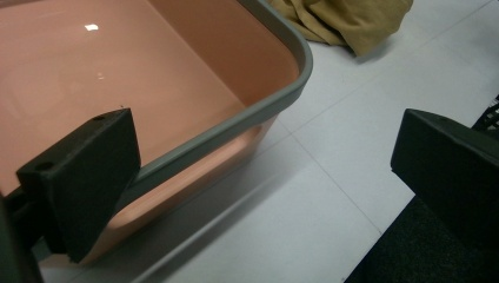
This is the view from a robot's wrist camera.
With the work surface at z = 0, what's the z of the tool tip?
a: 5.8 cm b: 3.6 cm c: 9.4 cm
c
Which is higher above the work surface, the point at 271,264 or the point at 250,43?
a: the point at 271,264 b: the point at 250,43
b
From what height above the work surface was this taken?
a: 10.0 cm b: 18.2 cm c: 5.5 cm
b
